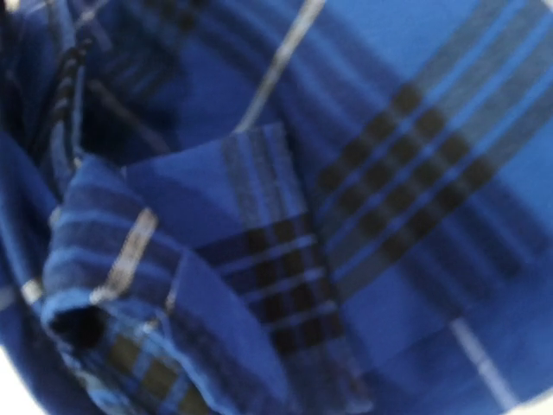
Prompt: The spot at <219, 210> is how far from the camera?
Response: about 13.5 cm

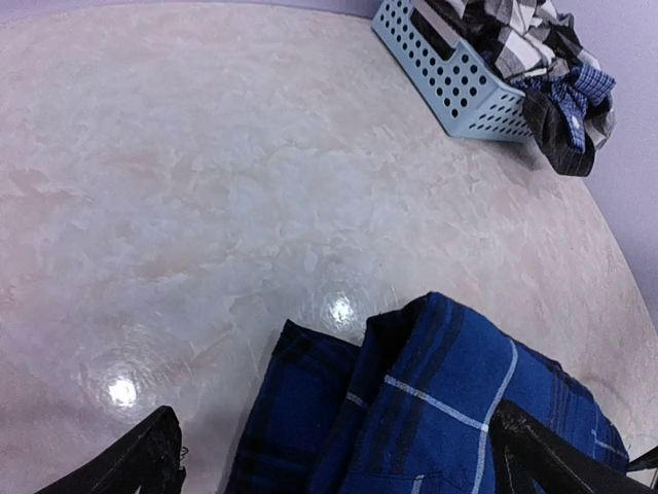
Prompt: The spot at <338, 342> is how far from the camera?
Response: about 19.1 cm

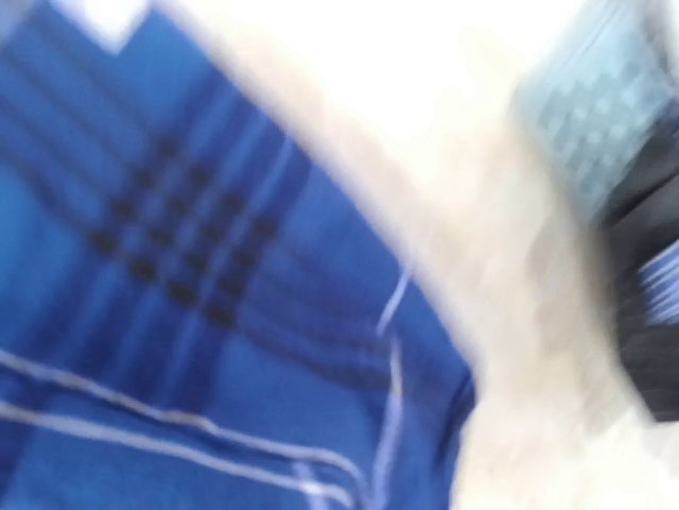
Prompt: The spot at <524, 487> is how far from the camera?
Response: about 27.5 cm

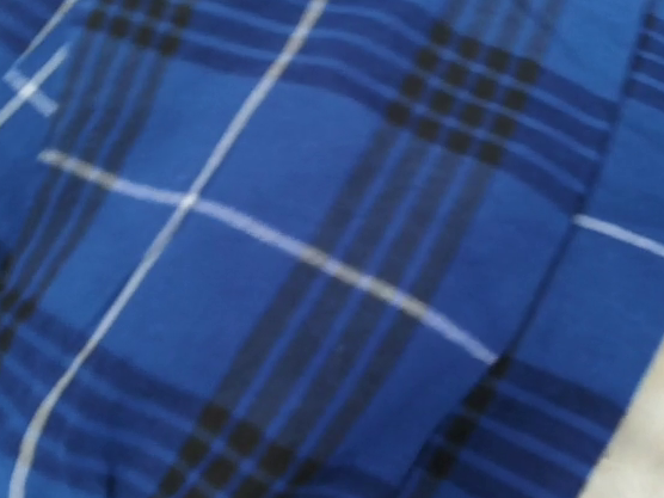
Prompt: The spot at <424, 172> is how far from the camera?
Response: about 15.8 cm

